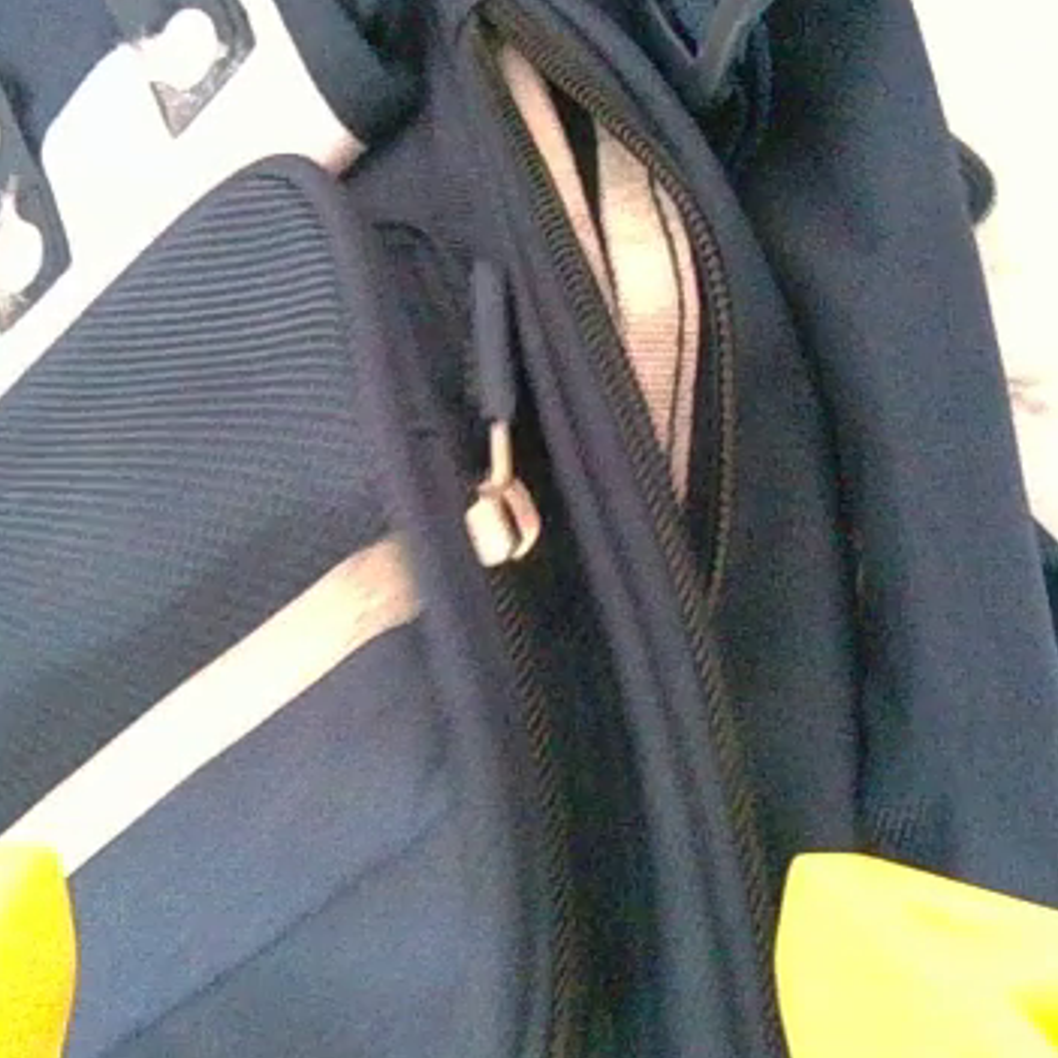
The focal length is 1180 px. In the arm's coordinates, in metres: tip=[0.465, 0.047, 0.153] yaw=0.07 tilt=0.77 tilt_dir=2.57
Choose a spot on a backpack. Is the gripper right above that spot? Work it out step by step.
Backpack: pixel (209, 628)
Where the gripper would land: (720, 737)
Error right in the picture ≈ -0.074 m
Error up in the picture ≈ 0.006 m
Picture right, in the arm's axes = (cos(yaw), sin(yaw)) = (cos(0.07), sin(0.07)) = (0.998, 0.070)
Picture up, in the arm's axes = (-sin(yaw), cos(yaw)) = (-0.070, 0.998)
Move = error right × picture right + error up × picture up = -0.074 × (0.998, 0.070) + 0.006 × (-0.070, 0.998) = (-0.074, 0.001) m
Target = tip + move = (0.465, 0.047) + (-0.074, 0.001) = (0.391, 0.048) m
Length of the move = √((-0.074)² + 0.001²) = 0.074 m
Lined up (within 0.02 m)? 0.074 ≥ 0.02, so no
